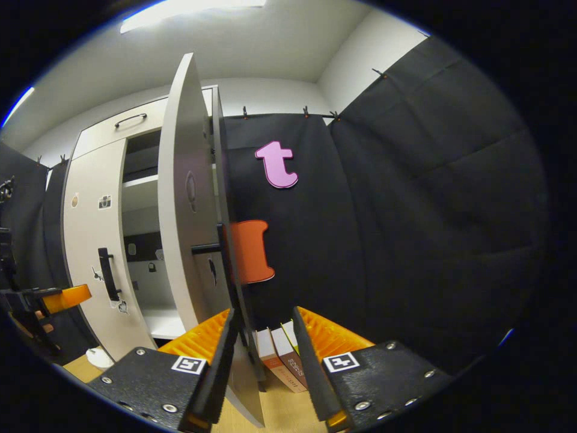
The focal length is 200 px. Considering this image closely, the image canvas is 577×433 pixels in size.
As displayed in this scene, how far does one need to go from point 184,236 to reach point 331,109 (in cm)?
141.7

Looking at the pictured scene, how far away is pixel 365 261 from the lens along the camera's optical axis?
0.606 metres

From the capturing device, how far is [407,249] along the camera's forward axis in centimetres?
45.8

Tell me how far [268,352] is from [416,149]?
23.00 inches

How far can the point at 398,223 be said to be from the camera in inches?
19.32

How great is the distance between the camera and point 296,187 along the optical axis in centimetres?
60.6

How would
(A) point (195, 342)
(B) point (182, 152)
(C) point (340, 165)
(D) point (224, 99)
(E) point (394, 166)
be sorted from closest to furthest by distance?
(A) point (195, 342)
(B) point (182, 152)
(E) point (394, 166)
(C) point (340, 165)
(D) point (224, 99)

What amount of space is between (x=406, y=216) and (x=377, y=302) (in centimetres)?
32.7

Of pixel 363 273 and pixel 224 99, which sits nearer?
pixel 363 273

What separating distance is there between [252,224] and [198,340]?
18.55 inches

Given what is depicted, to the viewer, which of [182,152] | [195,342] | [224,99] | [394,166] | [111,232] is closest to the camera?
[195,342]

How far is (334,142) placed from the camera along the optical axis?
0.705 metres

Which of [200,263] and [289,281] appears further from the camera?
[289,281]

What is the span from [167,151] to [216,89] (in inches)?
12.35

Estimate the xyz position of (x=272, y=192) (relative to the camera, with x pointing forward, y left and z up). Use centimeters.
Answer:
(58.4, 4.8, 8.3)

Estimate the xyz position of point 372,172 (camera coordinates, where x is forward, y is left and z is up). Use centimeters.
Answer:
(56.4, -27.3, 15.9)

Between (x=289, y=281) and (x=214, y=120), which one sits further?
(x=289, y=281)

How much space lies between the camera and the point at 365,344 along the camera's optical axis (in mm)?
76

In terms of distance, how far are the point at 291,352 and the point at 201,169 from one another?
1.036 ft

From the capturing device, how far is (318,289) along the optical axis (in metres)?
0.557

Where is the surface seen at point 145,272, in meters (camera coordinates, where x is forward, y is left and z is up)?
(0.363, 0.352, -0.159)

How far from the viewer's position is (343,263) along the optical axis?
59.2 centimetres

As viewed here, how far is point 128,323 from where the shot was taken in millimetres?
190
